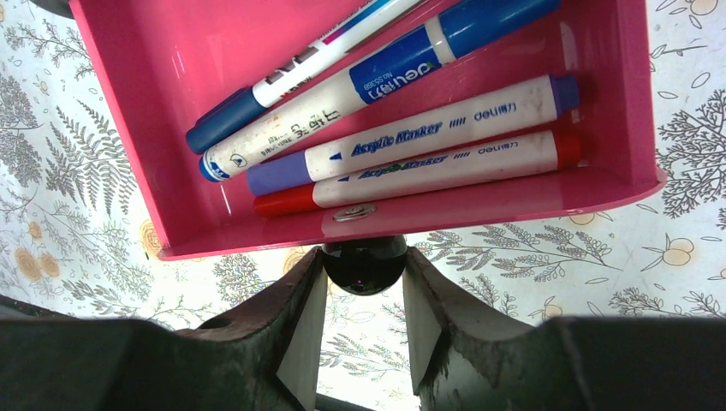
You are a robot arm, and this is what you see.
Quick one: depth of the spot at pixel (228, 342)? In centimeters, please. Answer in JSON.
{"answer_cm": 4.5}
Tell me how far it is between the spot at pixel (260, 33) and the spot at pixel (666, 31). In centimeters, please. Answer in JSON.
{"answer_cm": 17.3}
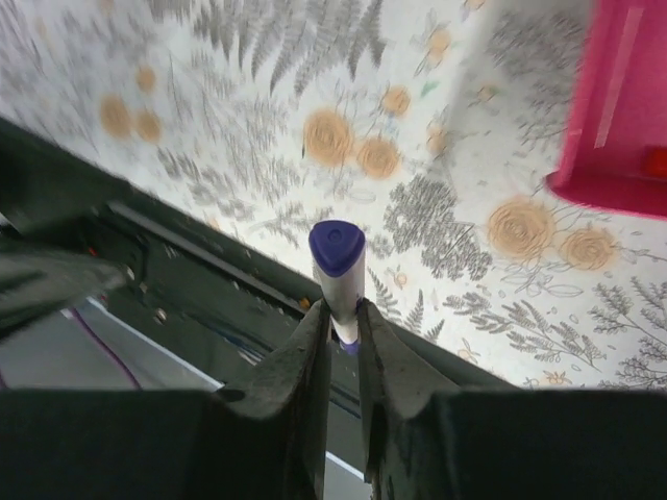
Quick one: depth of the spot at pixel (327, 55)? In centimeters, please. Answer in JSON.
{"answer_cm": 30.7}
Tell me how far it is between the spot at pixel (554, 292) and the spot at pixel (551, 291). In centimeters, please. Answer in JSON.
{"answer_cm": 0.2}
